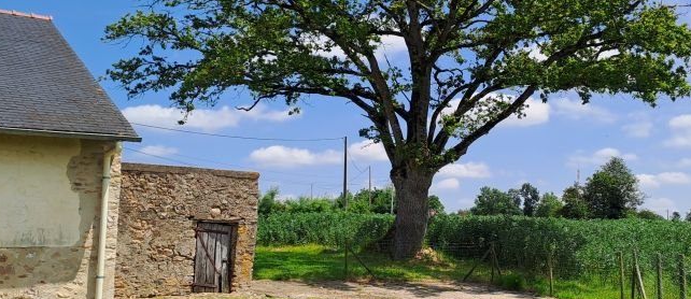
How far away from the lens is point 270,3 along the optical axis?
21.5 m

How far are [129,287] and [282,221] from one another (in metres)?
24.6

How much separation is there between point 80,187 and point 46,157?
0.63 m

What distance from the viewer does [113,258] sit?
10973mm

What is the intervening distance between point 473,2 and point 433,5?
2468 millimetres

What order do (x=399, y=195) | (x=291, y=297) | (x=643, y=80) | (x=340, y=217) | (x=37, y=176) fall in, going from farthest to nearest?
(x=340, y=217) → (x=399, y=195) → (x=643, y=80) → (x=291, y=297) → (x=37, y=176)

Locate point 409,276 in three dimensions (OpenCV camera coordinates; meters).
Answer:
(2.01, 3.97, 21.48)

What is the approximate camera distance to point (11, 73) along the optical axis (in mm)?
11437

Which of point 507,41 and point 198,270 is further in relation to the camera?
point 507,41

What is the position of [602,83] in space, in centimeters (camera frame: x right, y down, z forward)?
(774, -200, 2023)

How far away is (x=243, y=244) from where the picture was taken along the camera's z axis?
16951mm

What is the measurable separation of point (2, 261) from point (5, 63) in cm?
342

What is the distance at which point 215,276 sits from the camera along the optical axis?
657 inches

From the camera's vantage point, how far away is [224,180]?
54.9 ft

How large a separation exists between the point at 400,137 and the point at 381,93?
162 cm

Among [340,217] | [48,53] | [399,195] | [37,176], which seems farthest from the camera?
[340,217]

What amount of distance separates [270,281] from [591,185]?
2208 inches

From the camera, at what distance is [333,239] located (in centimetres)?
3656

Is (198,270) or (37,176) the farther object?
(198,270)

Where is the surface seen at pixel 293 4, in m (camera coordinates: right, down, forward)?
(-1.60, -4.49, 21.53)

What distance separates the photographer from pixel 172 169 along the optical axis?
16.3 metres

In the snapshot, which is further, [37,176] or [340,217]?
[340,217]

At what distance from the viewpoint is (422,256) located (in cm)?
2451
